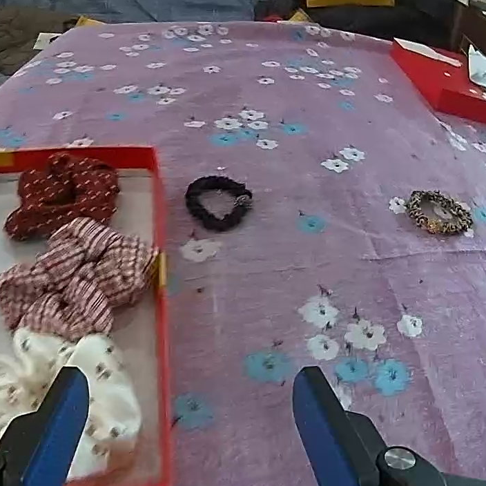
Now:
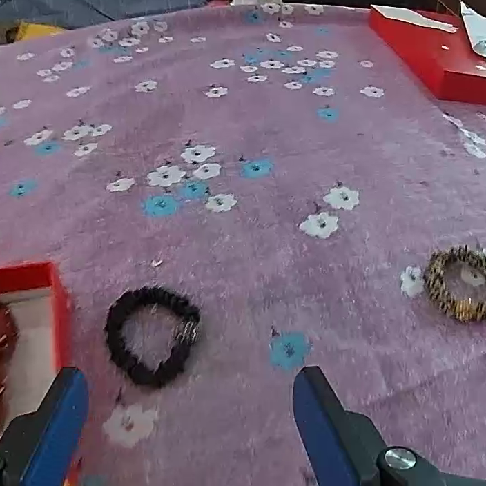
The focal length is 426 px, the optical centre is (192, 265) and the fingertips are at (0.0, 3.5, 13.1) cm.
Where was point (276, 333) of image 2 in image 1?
[302, 214]
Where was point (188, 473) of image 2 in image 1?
[240, 279]
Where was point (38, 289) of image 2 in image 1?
[137, 168]
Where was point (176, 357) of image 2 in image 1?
[236, 213]
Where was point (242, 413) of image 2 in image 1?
[279, 251]
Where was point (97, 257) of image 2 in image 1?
[178, 160]
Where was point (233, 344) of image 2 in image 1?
[274, 215]
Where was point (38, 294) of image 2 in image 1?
[137, 171]
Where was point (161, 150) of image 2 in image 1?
[225, 109]
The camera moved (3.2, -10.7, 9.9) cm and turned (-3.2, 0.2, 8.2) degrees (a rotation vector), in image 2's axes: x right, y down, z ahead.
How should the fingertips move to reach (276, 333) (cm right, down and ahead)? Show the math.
In image 1: (302, 214)
Lens distortion: small
Corrected for the turn = (302, 214) rotated by (3.2, -0.2, -8.2) degrees = (291, 175)
Disparity in y = 175 - 333 = -158 px
Pixels from centre = 175 - 265 = -90 px
Depth = (focal length * move down - pixels from centre * move ahead) / disparity = (426 * (-10.7) - (-90) * 9.9) / (-158) = (-4558.2 - (-891)) / (-158) = -3667.2 / (-158) = 23.2 cm
Right of the camera ≈ 4.7 cm
Down from the camera ≈ 3.8 cm
Offset = (right, down, depth) - fingertips = (4.7, 3.8, 23.2) - (0.0, 3.5, 13.1) = (4.7, 0.3, 10.1) cm
Would the fingertips close on that exact spot? no
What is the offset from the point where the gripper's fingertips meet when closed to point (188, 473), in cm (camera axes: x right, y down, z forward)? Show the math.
In image 1: (240, 279)
Lens distortion: too large to triangulate
Estimated depth ≈ 17.9 cm
Right of the camera ≈ -0.2 cm
Down from the camera ≈ 9.6 cm
Offset = (right, down, depth) - fingertips = (-0.2, 9.6, 17.9) - (0.0, 3.5, 13.1) = (-0.2, 6.1, 4.8) cm
Would the fingertips close on that exact spot? no
